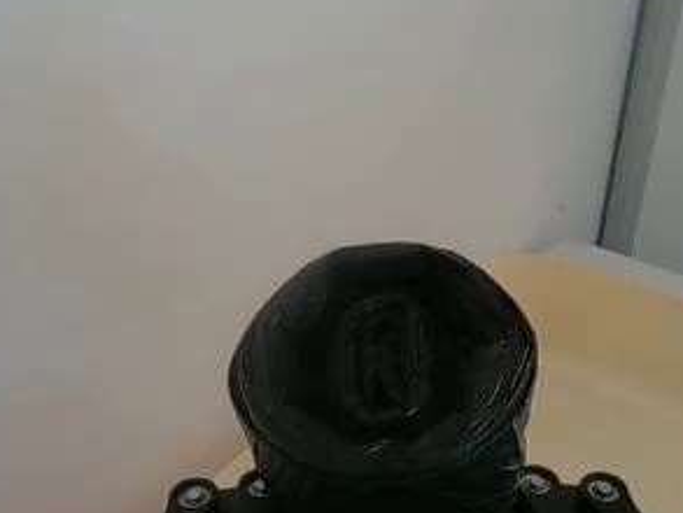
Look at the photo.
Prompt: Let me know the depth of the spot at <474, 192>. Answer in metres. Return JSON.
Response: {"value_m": 0.677}

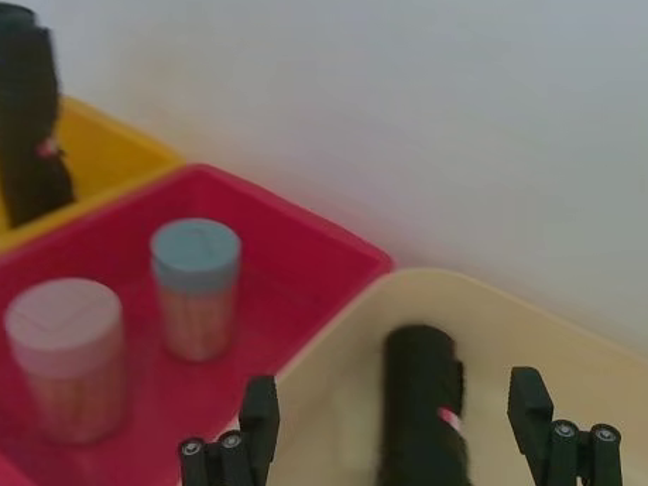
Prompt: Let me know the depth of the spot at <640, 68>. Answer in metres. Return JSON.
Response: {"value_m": 0.276}

